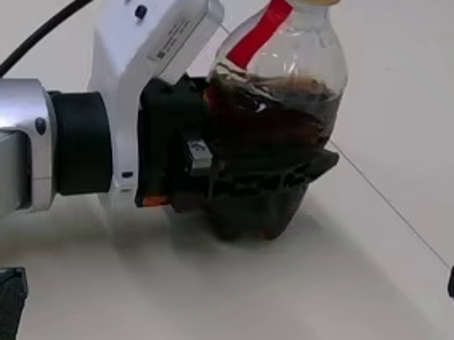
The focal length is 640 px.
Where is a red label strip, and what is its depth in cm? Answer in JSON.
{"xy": [276, 12], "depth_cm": 29.0}
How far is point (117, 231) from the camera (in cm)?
34.2
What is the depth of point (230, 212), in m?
0.326
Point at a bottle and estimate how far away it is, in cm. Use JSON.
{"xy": [276, 82], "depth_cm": 29.0}
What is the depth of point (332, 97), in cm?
30.4
